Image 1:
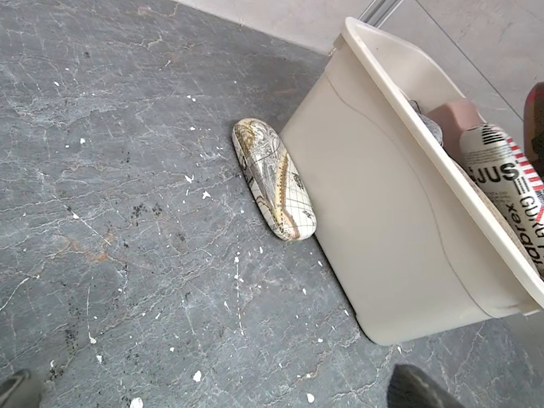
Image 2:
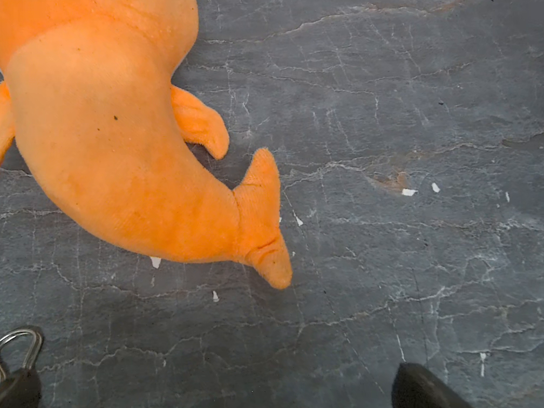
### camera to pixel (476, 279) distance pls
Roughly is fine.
About 0.17 metres.

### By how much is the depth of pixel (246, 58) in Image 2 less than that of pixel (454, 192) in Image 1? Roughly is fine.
0.08 metres.

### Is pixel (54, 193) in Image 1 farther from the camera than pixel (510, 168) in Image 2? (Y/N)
Y.

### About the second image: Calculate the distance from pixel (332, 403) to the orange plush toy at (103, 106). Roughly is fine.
About 0.14 metres.

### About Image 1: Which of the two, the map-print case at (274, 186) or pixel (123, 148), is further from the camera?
The map-print case at (274, 186).

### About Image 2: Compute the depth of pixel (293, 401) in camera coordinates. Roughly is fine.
About 0.14 metres.

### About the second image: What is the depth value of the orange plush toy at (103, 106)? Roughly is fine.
About 0.14 metres.

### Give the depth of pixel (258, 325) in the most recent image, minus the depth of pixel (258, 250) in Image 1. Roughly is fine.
-0.23 metres.

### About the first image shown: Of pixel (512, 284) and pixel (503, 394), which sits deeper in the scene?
Pixel (503, 394).

